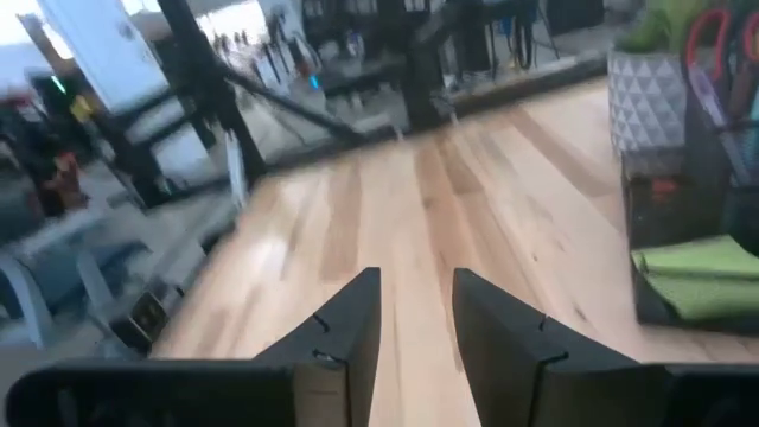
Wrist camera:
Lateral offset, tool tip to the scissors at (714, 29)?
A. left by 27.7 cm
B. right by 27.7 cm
B.
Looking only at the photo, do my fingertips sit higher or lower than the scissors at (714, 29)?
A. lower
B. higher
A.
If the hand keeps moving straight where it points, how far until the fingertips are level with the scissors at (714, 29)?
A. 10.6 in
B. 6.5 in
A.
